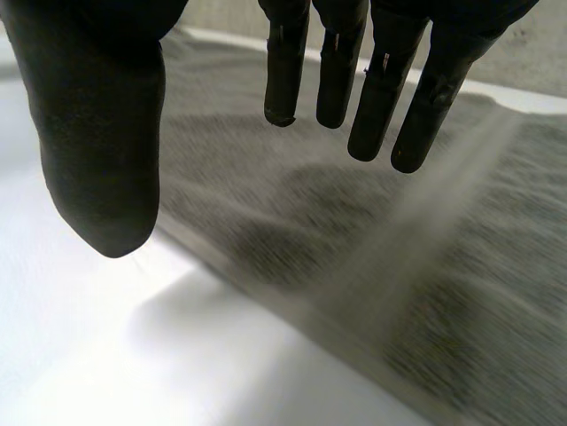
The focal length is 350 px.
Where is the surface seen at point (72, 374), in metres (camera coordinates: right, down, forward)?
(-0.126, 0.099, 0.209)

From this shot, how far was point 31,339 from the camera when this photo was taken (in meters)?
0.226

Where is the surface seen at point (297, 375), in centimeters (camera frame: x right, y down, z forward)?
(1.0, 9.9, 20.7)

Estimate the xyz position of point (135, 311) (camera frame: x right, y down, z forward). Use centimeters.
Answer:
(-10.0, 7.0, 24.0)

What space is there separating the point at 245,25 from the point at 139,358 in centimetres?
77.4

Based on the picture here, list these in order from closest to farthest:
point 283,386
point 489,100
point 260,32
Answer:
point 283,386
point 489,100
point 260,32

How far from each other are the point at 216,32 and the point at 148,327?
0.785m

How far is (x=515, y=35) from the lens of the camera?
522mm

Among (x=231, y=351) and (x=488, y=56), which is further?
(x=488, y=56)

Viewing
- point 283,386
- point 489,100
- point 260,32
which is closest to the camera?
point 283,386

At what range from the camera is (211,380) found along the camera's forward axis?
0.205 meters

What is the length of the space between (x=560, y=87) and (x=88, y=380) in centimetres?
67.7

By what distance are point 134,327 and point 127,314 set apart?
0.040 ft

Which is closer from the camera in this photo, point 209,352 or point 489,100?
point 209,352

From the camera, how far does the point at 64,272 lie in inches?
10.46

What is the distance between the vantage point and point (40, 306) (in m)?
0.244

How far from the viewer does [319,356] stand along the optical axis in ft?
0.708

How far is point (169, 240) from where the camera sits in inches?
11.31

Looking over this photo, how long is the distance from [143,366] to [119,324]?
38mm

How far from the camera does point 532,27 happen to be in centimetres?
50.8

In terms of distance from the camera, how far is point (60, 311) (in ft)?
0.792

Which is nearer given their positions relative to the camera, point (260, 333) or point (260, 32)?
point (260, 333)

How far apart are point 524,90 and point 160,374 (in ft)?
2.067
